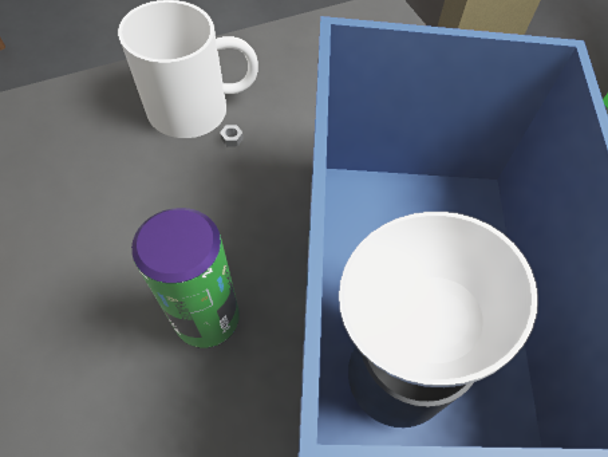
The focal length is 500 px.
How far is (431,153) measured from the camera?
48.3cm

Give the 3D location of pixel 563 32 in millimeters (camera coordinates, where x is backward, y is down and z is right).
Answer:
(-1781, -708, 939)

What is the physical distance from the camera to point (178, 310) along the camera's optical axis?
345 mm

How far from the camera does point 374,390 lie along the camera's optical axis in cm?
33.5

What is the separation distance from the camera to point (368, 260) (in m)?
0.342

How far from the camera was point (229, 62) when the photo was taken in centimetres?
59.0

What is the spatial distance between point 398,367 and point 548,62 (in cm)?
26.4

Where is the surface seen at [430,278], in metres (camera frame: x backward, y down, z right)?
(-0.354, 0.036, 0.091)

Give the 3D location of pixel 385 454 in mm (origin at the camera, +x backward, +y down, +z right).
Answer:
(-221, 102, 37)

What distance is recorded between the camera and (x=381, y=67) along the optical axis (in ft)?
1.311

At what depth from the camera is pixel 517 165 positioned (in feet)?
1.515

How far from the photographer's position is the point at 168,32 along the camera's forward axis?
51.6cm

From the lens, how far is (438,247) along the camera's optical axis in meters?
0.349
